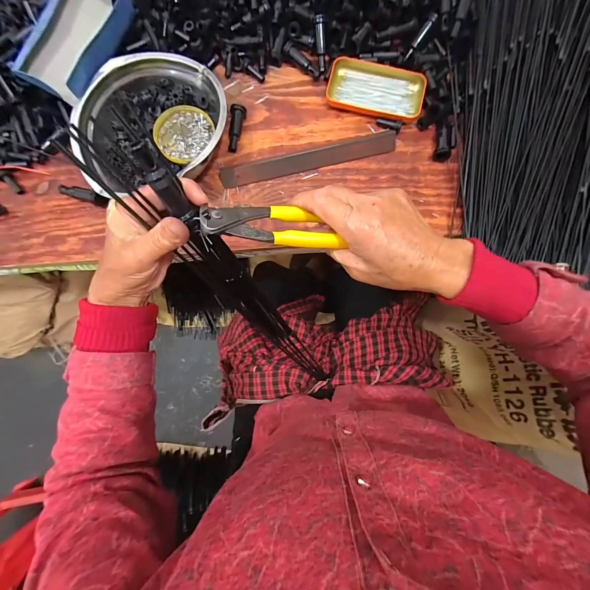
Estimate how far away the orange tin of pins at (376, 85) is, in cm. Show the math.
Edges: (329, 78), (423, 100)
Actual size ≈ 14.9 cm
Apparent size = sqrt((423 - 329)^2 + (100 - 78)^2) = 97 px
Focal length ≈ 290 px
Distance from the camera = focal length * actual size / apparent size = 290 * 14.9 / 97 = 44.5 cm
